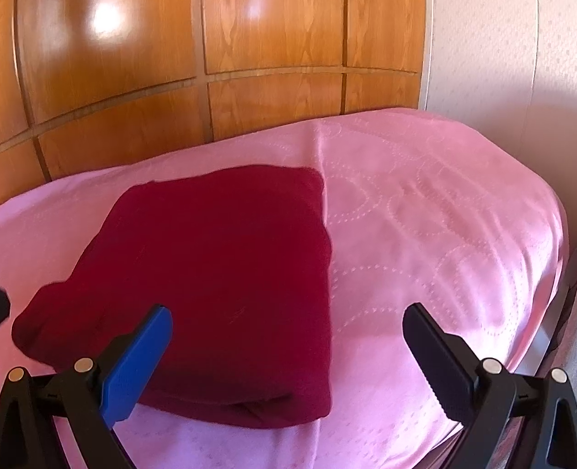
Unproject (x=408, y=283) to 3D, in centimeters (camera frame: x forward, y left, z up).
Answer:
(24.1, -11.1, -4.6)

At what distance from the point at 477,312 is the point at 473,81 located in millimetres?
749

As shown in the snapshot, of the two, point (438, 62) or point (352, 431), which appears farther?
point (438, 62)

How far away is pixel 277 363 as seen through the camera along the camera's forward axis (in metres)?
0.12

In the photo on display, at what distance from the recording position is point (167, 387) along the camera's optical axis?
0.12 meters

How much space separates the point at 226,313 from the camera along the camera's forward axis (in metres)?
0.14

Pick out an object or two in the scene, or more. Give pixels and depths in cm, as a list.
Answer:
- pink bedspread [446, 252]: 26.9 cm

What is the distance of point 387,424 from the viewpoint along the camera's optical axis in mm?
153

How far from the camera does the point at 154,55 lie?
16.00 inches

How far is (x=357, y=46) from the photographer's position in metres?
0.58

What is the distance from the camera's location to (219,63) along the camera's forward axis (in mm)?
474

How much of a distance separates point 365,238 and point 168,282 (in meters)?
0.20

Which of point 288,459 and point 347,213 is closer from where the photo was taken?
point 288,459

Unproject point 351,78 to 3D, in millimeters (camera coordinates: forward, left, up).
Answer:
(627, -165, 395)

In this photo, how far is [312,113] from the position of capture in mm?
639

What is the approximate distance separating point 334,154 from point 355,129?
13.0 cm

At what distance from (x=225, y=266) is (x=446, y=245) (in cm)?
24.0

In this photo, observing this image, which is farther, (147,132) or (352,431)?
(147,132)
